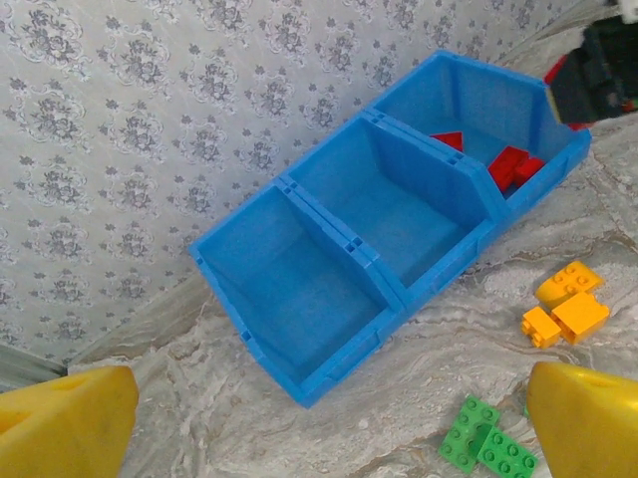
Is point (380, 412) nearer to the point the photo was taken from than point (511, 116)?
Yes

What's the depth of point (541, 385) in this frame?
87 millimeters

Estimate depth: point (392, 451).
398 millimeters

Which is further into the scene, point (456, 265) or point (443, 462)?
Point (456, 265)

